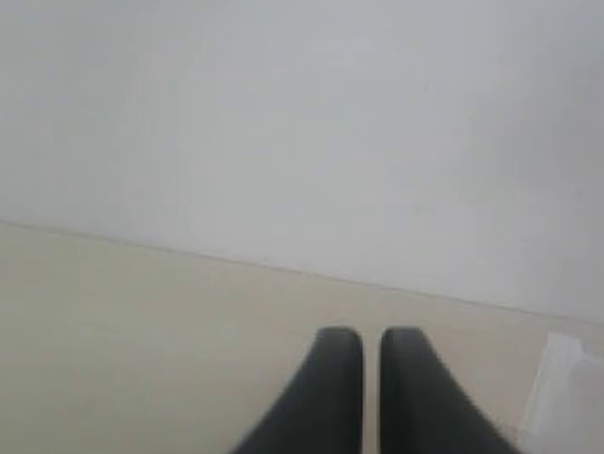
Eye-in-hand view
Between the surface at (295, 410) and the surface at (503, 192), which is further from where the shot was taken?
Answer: surface at (503, 192)
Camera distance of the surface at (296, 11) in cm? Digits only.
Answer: 55.2
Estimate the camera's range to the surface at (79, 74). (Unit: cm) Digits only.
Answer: 60.9
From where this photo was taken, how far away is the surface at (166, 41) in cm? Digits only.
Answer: 58.2
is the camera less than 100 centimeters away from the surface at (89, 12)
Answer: yes
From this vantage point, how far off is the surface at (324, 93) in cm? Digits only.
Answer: 57.3
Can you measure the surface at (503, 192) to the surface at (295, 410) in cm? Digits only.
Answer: 50.6
